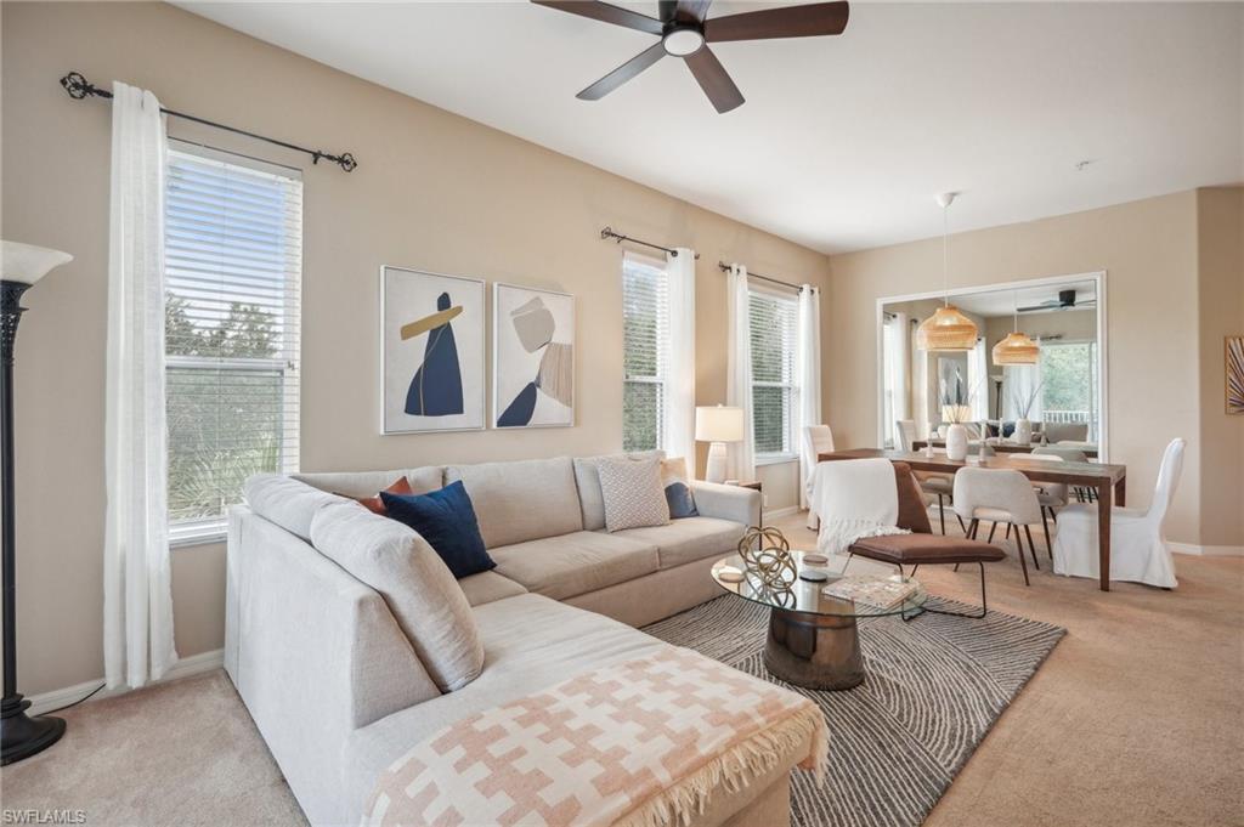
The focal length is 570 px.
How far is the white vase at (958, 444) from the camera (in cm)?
452.0
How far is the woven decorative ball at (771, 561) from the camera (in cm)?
261.7
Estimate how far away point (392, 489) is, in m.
2.438
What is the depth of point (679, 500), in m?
3.779
